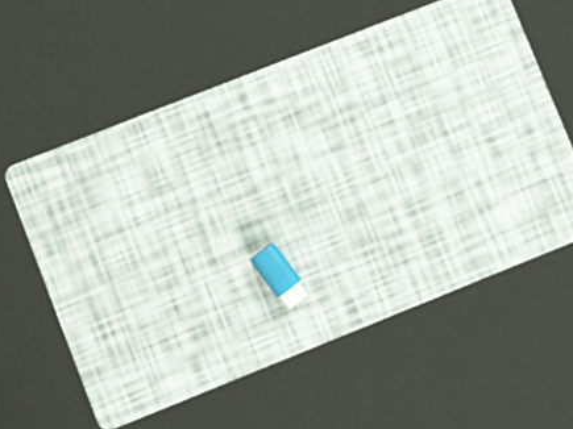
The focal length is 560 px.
(1) Tell me the distance between the camera and the spot at pixel (140, 398). Measure in inches. Digits only.
Solution: 17.2
(2) What's the depth to the plug at (278, 274)? Measure in inches. Digits only.
Solution: 16.7
(3) need distance the plug at (278, 274) to the spot at pixel (23, 421)
Measure in inches. Digits only.
Solution: 9.0
(4) Distance of the spot at pixel (272, 151) from the lens? Measure in inches. Digits only.
Solution: 17.3
(5) what is distance of the spot at pixel (256, 361) to the camera
Measure in inches. Digits only.
Solution: 17.4
(6) Range to the spot at pixel (347, 316)? Measure in inches. Digits only.
Solution: 17.5
